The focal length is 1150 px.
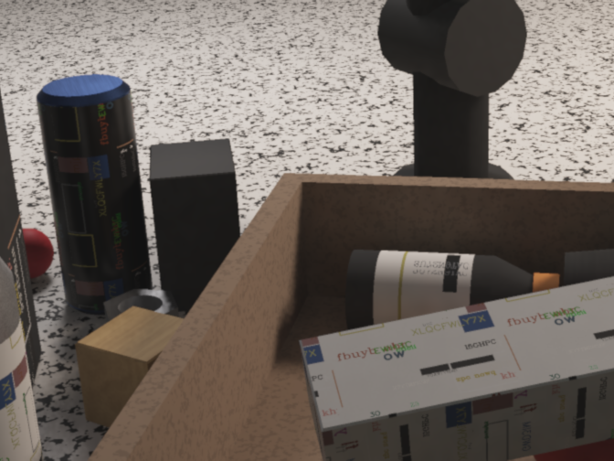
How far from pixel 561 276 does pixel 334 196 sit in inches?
5.29

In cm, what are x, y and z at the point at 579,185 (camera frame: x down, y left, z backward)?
(-2.5, -14.9, -62.8)

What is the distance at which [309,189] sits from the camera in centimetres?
65.5

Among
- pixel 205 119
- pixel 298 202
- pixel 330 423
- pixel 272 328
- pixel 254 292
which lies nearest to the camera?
pixel 330 423

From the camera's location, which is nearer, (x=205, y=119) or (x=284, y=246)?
(x=284, y=246)

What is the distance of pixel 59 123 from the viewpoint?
63.0 centimetres

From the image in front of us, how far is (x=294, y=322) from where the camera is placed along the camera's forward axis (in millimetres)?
651

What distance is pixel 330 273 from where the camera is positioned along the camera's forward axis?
67.3cm

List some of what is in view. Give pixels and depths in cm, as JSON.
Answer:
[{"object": "bottle", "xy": [429, 284], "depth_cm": 60.0}, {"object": "box", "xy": [193, 213], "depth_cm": 65.4}, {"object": "can", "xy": [94, 188], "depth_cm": 64.3}]

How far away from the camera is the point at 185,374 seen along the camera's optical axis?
0.47 meters

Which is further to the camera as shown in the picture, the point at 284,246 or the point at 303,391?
the point at 284,246

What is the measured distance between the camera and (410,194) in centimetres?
64.3

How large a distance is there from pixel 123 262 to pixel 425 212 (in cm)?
17.6

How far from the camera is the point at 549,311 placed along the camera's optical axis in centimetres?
43.6

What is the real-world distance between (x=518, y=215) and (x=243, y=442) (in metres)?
0.20

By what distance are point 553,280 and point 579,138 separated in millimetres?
357

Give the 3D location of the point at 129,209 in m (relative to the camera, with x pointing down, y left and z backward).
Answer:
(-0.012, 0.102, -0.659)

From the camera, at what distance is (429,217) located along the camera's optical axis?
646mm
